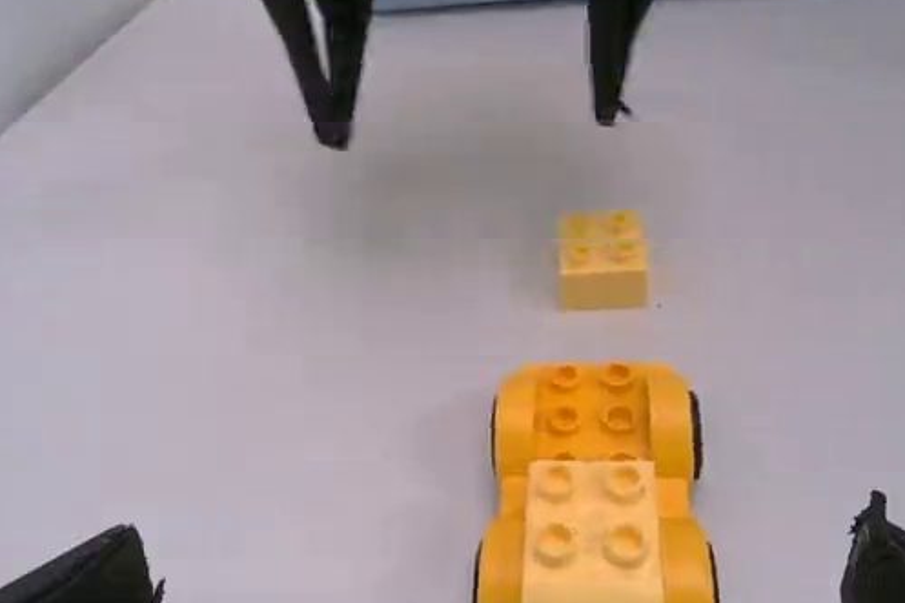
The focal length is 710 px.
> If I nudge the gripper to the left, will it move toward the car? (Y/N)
N
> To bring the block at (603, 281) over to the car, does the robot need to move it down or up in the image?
down
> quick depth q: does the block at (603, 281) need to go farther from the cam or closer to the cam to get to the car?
closer
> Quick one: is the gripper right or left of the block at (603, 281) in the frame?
left
